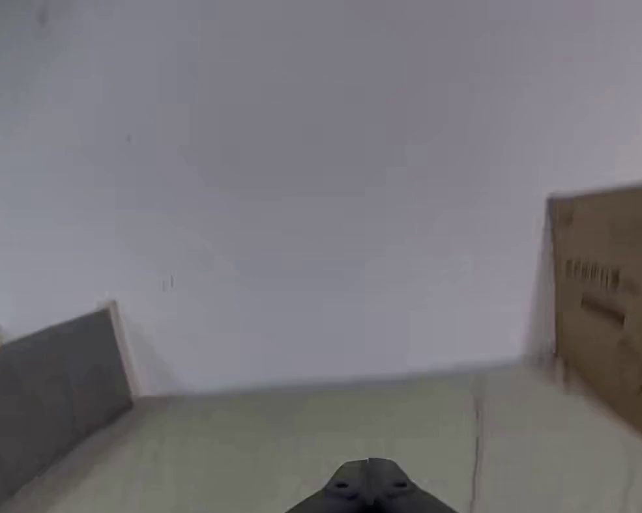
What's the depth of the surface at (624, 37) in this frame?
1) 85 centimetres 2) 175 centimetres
1) 85 centimetres
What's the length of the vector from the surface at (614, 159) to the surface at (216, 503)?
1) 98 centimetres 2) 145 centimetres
2) 145 centimetres
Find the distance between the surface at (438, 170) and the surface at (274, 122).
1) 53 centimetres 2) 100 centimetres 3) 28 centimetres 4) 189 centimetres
1) 53 centimetres
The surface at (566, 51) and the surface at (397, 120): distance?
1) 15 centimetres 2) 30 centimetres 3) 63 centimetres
3) 63 centimetres
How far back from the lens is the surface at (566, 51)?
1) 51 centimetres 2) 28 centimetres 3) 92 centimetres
3) 92 centimetres
